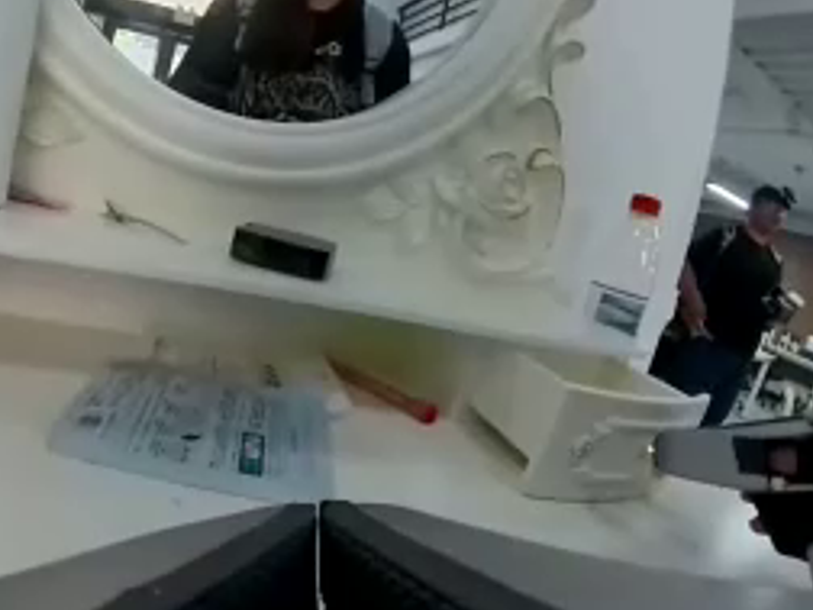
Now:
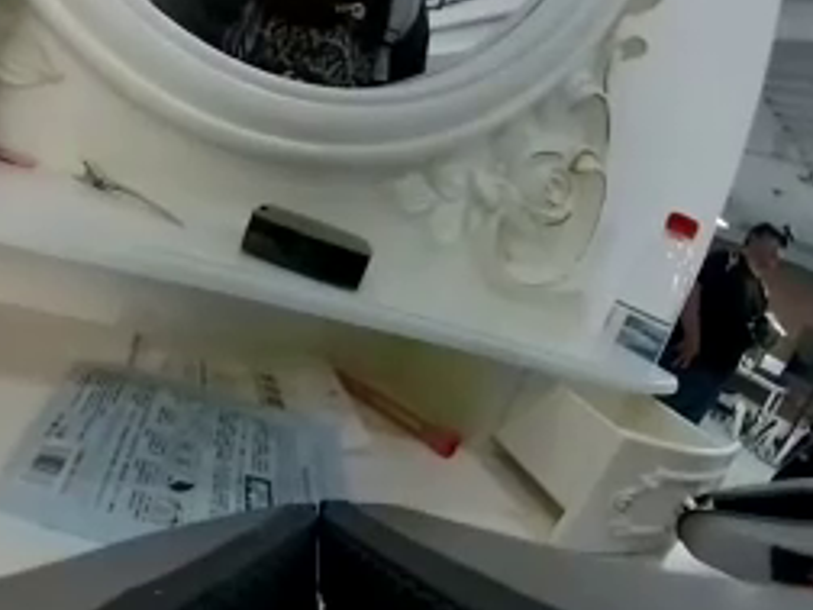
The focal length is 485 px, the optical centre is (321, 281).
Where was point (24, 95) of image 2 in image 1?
[55, 153]
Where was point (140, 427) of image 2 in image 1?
[159, 398]
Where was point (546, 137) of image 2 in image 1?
[498, 141]
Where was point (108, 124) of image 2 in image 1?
[123, 170]
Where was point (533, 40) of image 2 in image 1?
[478, 55]
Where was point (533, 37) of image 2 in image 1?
[478, 52]
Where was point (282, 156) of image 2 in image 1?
[266, 183]
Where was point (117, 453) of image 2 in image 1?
[142, 415]
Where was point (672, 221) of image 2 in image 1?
[635, 202]
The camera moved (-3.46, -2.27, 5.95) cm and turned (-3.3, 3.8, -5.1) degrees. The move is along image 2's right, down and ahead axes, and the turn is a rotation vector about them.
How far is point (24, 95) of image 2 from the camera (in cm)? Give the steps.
Same point in image 1: (55, 153)
Lens distortion: too large to triangulate
Depth ~ 24.0 cm
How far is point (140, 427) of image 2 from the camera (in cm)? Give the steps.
Same point in image 1: (159, 398)
Lens distortion: too large to triangulate
Depth ~ 21.0 cm
